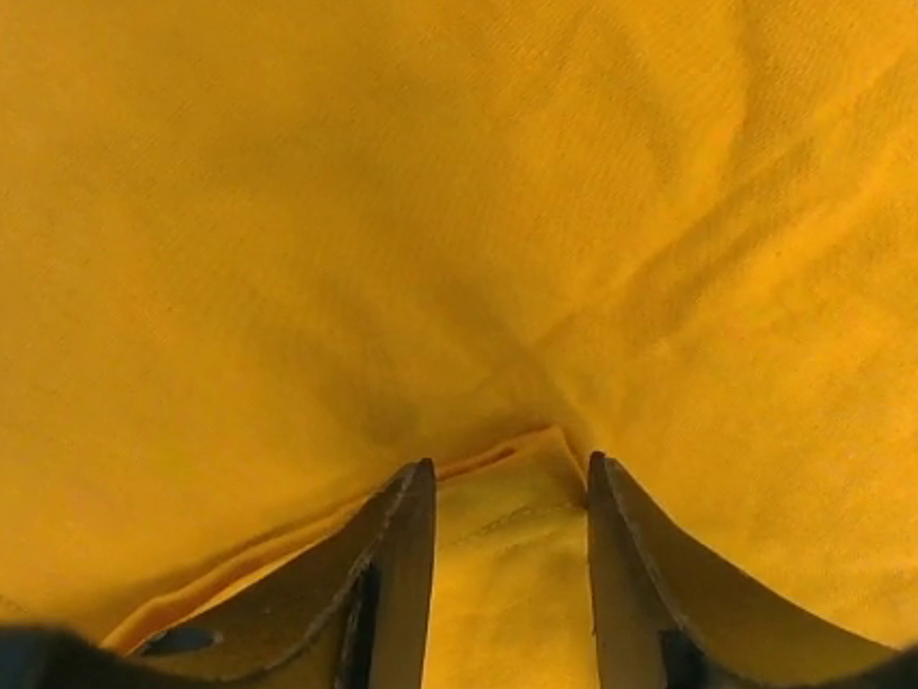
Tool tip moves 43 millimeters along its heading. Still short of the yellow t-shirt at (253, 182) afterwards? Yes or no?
No

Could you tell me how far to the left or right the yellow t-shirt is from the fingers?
I need to move sideways to line up with the yellow t-shirt, and the move is 40 millimeters left.

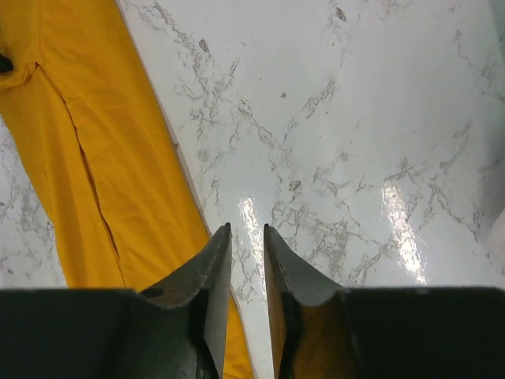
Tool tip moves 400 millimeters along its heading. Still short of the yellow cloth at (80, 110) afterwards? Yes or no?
No

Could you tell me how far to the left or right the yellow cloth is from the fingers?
I need to move sideways to line up with the yellow cloth, and the move is 186 millimeters left.

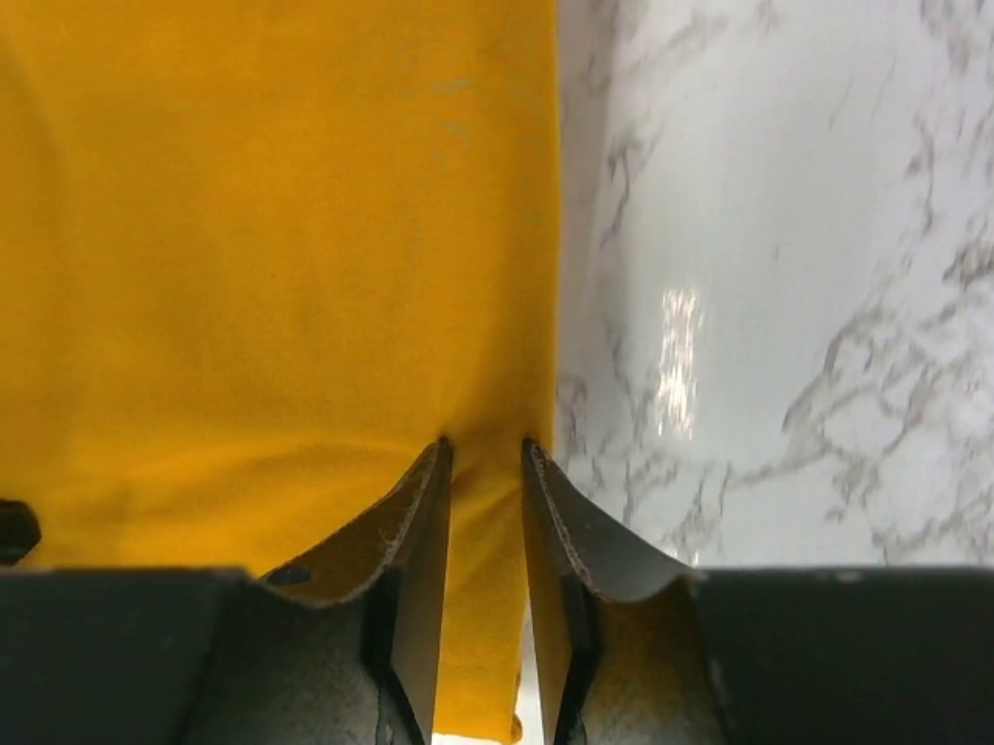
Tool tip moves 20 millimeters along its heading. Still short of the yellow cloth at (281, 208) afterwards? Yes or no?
Yes

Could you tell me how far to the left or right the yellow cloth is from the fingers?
I need to move sideways to line up with the yellow cloth, and the move is 48 millimeters left.

